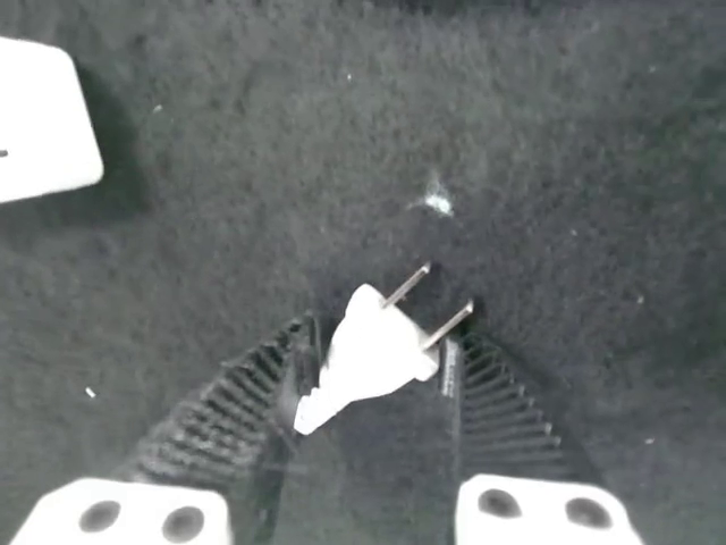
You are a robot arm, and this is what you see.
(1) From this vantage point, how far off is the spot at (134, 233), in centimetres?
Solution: about 12.0 cm
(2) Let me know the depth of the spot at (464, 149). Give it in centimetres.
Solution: about 10.2 cm
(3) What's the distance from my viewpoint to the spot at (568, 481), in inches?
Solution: about 3.2 in
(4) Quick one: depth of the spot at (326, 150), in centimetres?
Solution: about 10.7 cm
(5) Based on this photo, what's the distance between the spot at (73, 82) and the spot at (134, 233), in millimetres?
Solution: about 34 mm
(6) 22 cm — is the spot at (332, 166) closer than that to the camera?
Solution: yes
